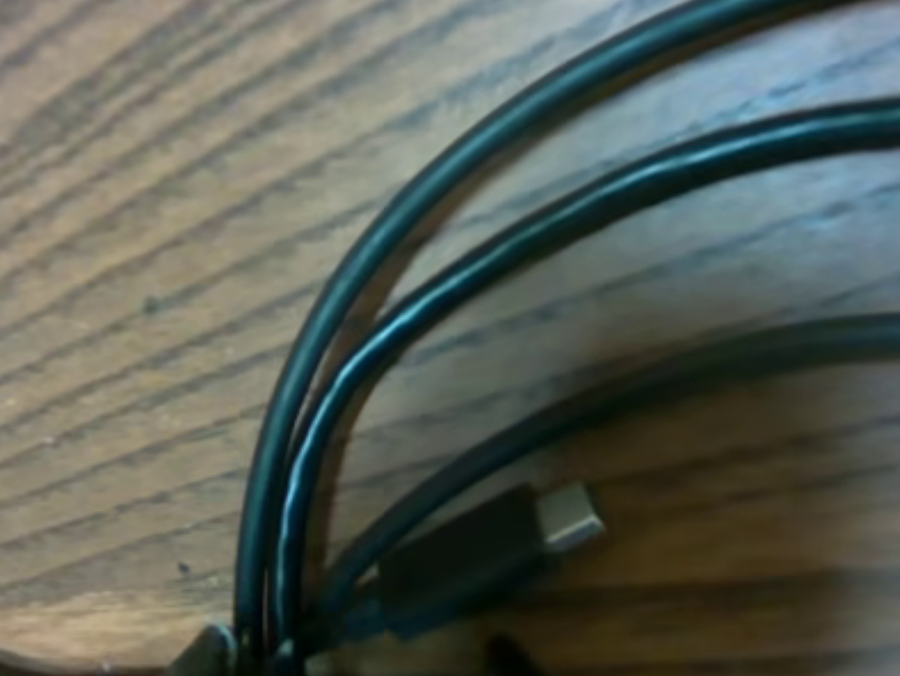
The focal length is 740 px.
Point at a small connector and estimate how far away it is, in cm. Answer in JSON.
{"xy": [492, 549], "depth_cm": 9.1}
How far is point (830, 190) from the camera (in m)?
0.081
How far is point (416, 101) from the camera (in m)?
0.097
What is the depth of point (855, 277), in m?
0.081
